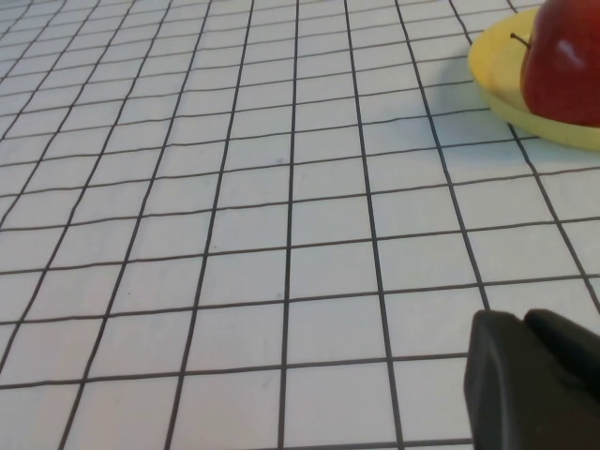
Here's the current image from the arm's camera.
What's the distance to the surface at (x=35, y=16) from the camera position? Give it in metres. 0.674 m
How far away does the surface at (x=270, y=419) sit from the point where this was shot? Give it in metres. 0.248 m
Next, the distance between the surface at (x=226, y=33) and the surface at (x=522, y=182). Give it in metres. 0.344 m
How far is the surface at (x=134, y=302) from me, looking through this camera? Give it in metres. 0.310 m
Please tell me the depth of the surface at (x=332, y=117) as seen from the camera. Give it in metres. 0.419 m
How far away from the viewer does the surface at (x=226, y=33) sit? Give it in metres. 0.559 m
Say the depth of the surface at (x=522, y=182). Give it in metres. 0.336 m
